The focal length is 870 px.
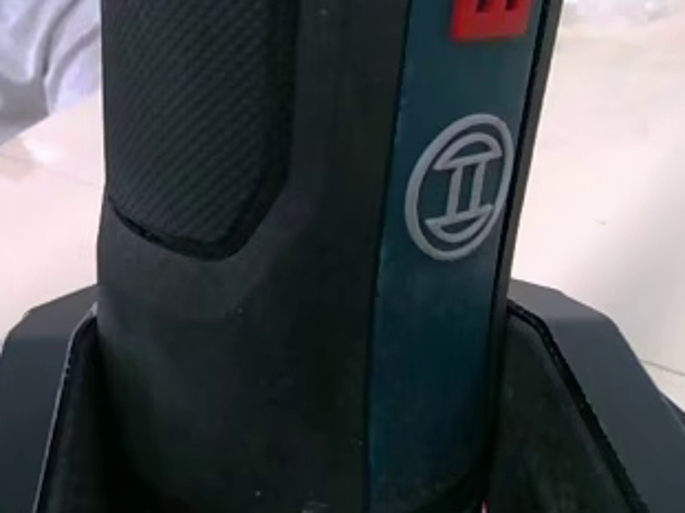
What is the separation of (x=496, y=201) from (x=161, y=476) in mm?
37

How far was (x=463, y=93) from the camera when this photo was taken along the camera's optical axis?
0.207ft

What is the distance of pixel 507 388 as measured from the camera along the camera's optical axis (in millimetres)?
81

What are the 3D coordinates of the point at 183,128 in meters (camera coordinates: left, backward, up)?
(0.012, -0.063, 0.009)

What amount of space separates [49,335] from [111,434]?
0.037 ft

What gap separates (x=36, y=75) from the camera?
0.98 meters

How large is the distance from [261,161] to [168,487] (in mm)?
32

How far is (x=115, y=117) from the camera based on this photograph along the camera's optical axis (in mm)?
68

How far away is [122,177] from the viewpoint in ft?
0.23

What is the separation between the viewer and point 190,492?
0.07 metres

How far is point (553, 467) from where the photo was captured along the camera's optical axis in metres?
0.07

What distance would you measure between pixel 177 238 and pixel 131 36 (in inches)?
0.62

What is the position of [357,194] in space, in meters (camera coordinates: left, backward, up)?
(-0.001, -0.062, 0.004)

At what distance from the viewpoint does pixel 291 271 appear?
64 millimetres

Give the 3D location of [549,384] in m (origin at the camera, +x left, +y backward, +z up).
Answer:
(-0.017, -0.074, -0.010)

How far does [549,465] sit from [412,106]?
0.03 metres

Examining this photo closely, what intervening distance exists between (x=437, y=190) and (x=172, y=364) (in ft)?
0.08

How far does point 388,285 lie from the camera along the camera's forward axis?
66mm
